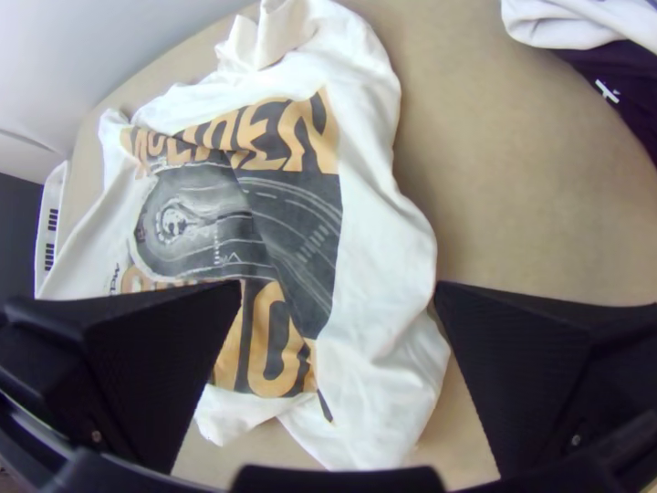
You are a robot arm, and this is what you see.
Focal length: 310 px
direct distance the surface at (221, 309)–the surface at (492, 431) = 9 centimetres
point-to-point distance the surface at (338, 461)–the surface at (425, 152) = 26 centimetres
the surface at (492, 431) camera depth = 7 centimetres
